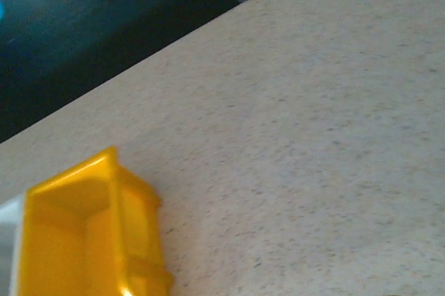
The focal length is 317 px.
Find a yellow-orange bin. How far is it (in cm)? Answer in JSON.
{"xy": [87, 257], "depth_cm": 36.4}
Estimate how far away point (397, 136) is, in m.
0.270
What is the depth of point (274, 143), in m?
0.320
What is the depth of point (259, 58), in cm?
37.1
